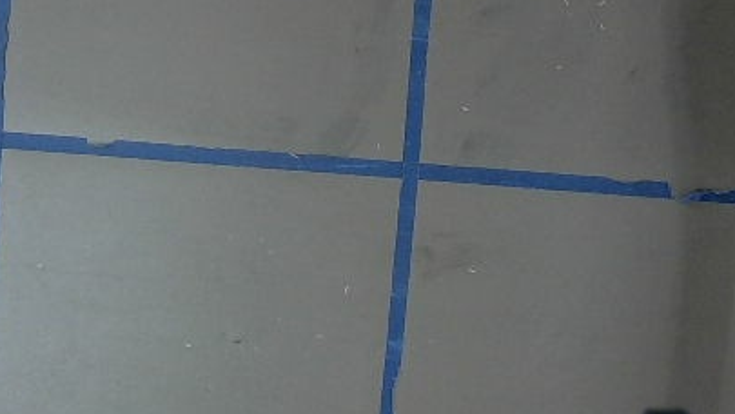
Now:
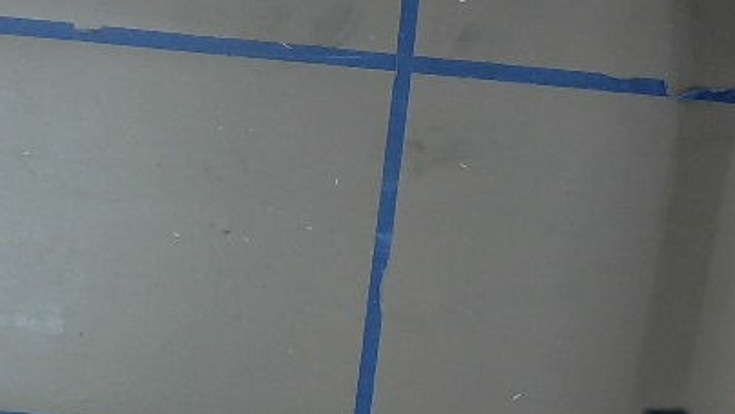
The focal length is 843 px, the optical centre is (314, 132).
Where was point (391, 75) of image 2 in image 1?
[397, 182]
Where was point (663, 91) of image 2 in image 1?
[667, 193]
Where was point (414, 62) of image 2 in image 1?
[420, 169]
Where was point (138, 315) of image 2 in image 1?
out of view
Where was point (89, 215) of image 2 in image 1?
[101, 326]
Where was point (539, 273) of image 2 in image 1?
[552, 378]
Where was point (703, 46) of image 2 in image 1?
[704, 148]
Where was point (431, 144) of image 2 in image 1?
[439, 250]
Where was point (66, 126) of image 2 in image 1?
[78, 238]
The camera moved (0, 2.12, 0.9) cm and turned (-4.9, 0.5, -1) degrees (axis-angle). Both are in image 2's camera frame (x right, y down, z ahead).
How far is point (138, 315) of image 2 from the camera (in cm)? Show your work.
Match in image 1: out of view, so can't triangulate
Depth ~ 50.2 cm
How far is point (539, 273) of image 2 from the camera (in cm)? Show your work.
Match in image 1: (552, 378)
Lens distortion: small
Corrected for the turn = (552, 378) rotated by (4.9, -0.5, 1) degrees = (536, 305)
Parallax in y = 305 - 273 = 32 px
Pixels from centre = 305 - 132 = 173 px
Depth = (focal length * move down - pixels from centre * move ahead) / parallax = (843 * 2.12 - 173 * 0.9) / 32 = (1787.16 - 155.7) / 32 = 1631.46 / 32 = 51.0 cm
